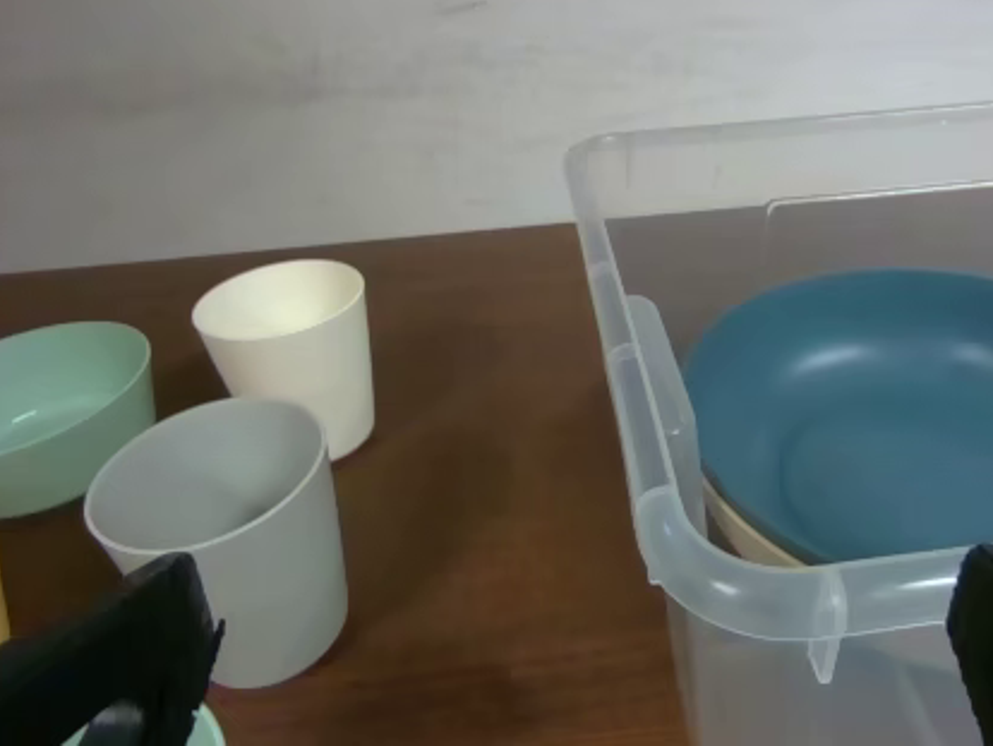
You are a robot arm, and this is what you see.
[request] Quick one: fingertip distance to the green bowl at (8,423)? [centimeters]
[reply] 44.7 cm
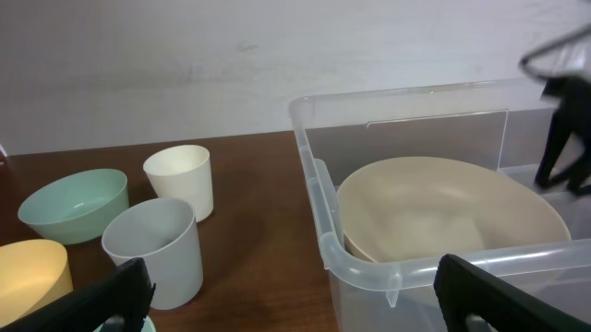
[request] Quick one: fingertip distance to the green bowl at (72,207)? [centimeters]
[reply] 44.7 cm
